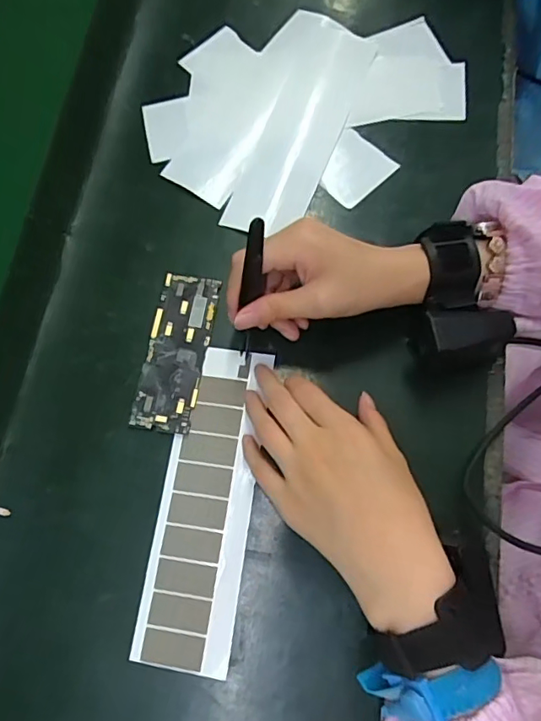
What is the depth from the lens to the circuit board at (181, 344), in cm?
39.2
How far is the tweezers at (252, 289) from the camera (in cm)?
34.6
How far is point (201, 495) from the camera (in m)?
0.359
